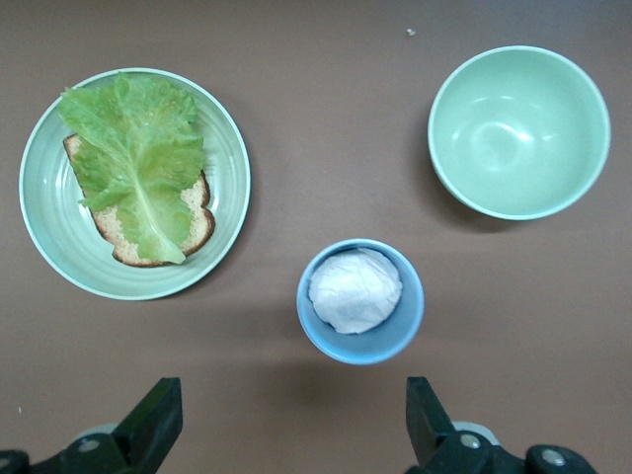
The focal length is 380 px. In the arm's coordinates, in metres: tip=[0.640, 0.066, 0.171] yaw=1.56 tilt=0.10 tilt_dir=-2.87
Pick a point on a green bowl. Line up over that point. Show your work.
Green bowl: at (518, 125)
Where the gripper would land: (307, 336)
Gap right in the picture ≈ 0.181 m
Gap up in the picture ≈ 0.161 m
Picture right, in the arm's axes = (cos(yaw), sin(yaw)) = (cos(1.56), sin(1.56)) = (0.011, 1.000)
Picture up, in the arm's axes = (-sin(yaw), cos(yaw)) = (-1.000, 0.011)
Move = gap right × picture right + gap up × picture up = 0.181 × (0.011, 1.000) + 0.161 × (-1.000, 0.011) = (-0.159, 0.183) m
Target = tip + move = (0.640, 0.066) + (-0.159, 0.183) = (0.481, 0.249) m
Length of the move = √((-0.159)² + 0.183²) = 0.242 m
Lined up before the move (within 0.02 m)? 0.242 ≥ 0.02, so no
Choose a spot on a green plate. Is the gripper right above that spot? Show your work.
Green plate: at (60, 226)
Where the gripper would land: (307, 336)
Gap right in the picture ≈ -0.221 m
Gap up in the picture ≈ 0.081 m
Picture right, in the arm's axes = (cos(yaw), sin(yaw)) = (cos(1.56), sin(1.56)) = (0.011, 1.000)
Picture up, in the arm's axes = (-sin(yaw), cos(yaw)) = (-1.000, 0.011)
Move = gap right × picture right + gap up × picture up = -0.221 × (0.011, 1.000) + 0.081 × (-1.000, 0.011) = (-0.083, -0.220) m
Target = tip + move = (0.640, 0.066) + (-0.083, -0.220) = (0.557, -0.154) m
Length of the move = √((-0.083)² + (-0.220)²) = 0.235 m
Lined up (within 0.02 m)? 0.235 ≥ 0.02, so no
